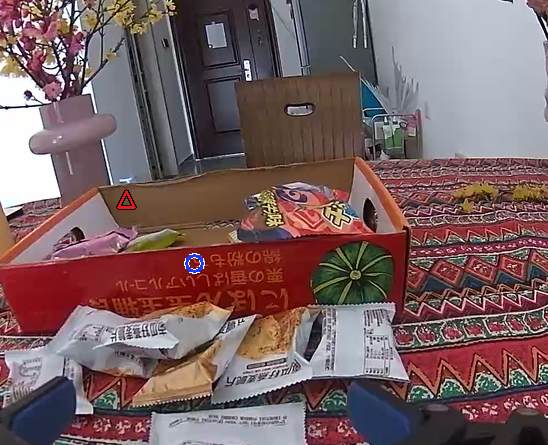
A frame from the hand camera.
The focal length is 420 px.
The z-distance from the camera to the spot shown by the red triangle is 19.5 inches.
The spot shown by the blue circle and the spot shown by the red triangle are 10.4 inches apart.
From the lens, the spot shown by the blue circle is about 10.8 inches away.
